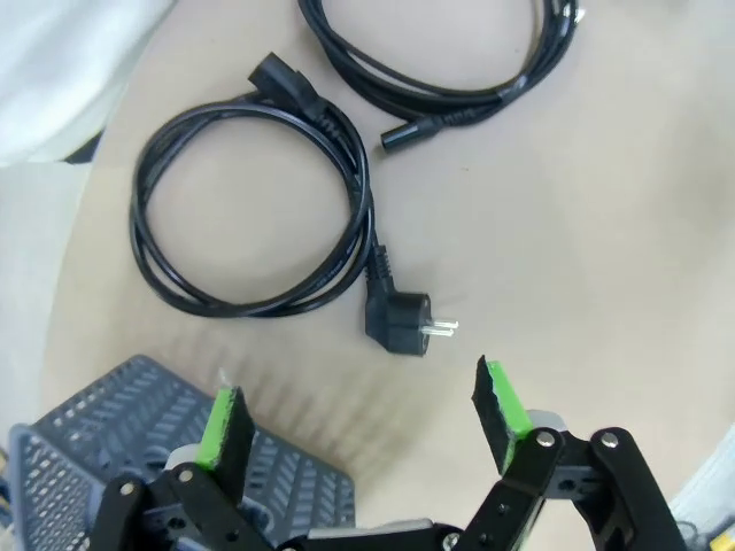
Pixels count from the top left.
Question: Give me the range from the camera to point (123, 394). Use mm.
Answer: 224 mm

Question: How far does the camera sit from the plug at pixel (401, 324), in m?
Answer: 0.234 m

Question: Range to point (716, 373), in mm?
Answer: 269 mm

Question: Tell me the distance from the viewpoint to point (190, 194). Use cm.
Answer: 24.6 cm

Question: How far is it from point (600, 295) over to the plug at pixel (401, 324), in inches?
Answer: 5.6 in

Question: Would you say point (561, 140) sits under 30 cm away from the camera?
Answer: yes

